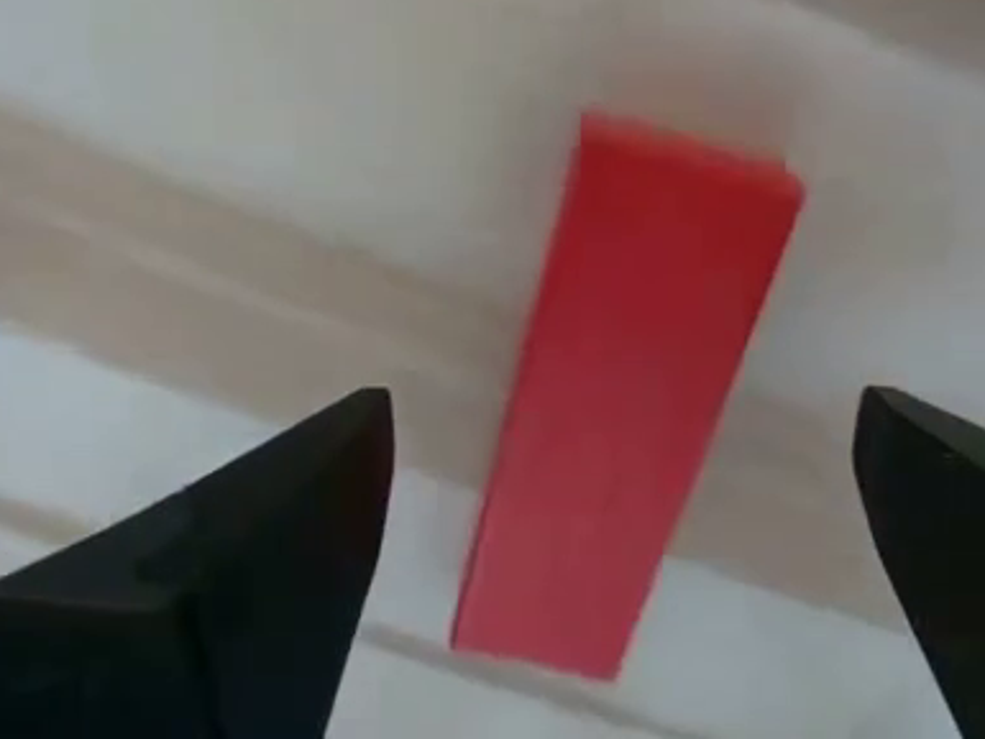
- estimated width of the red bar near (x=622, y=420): 3.1 cm
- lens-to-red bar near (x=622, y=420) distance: 12.3 cm
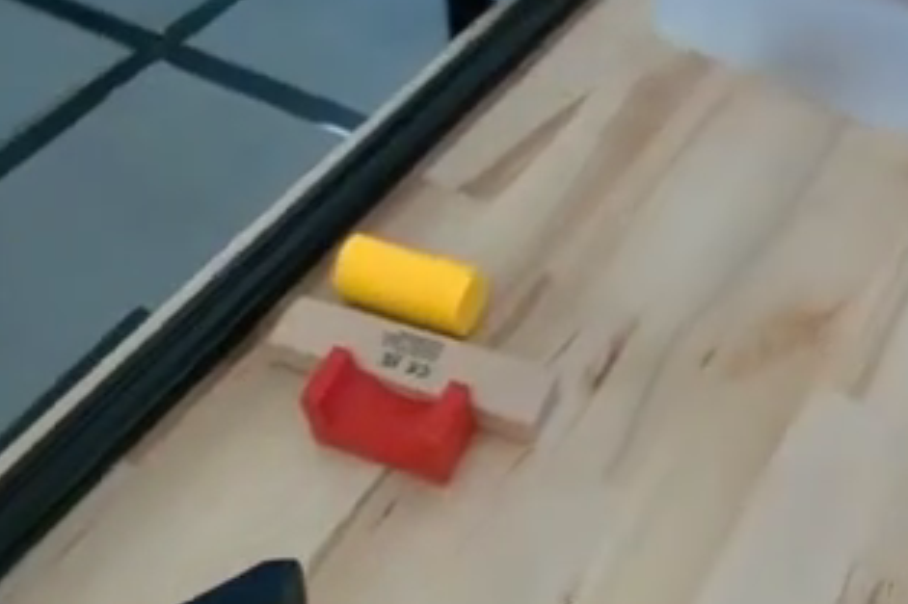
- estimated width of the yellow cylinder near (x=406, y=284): 3.1 cm
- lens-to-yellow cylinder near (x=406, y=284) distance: 40.3 cm
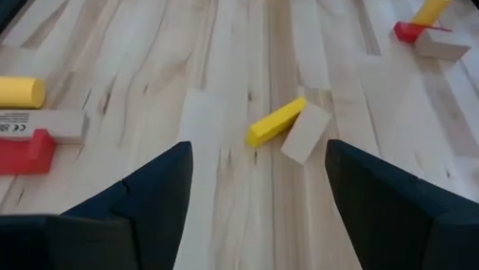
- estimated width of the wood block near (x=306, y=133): 2.9 cm
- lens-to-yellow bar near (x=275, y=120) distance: 31.4 cm
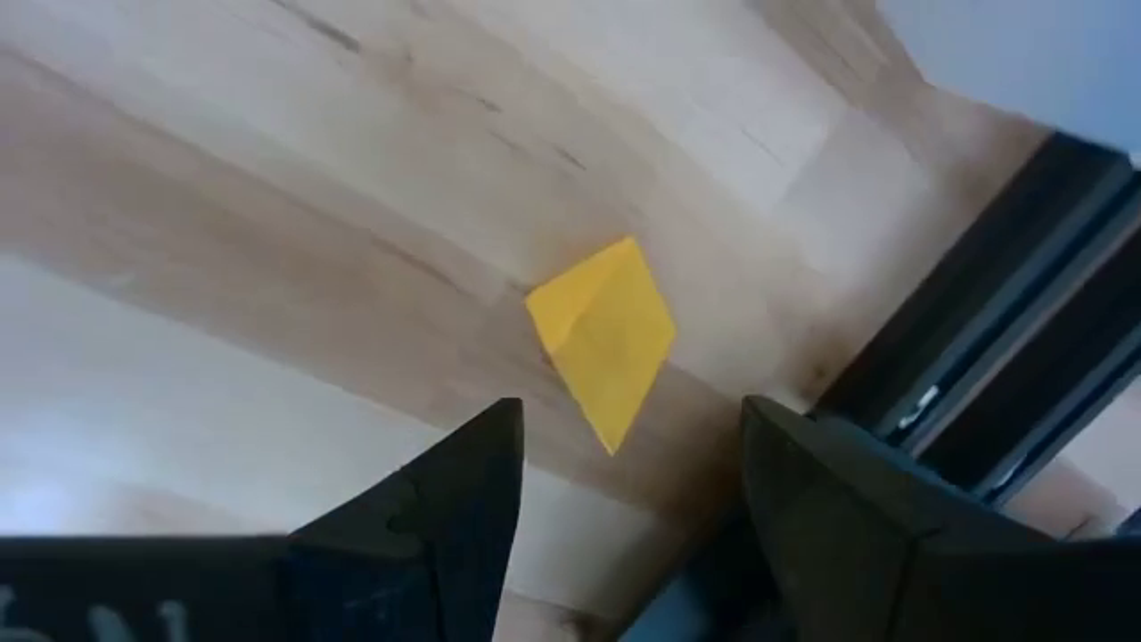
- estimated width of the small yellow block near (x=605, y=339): 3.3 cm
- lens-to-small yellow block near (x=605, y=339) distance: 14.8 cm
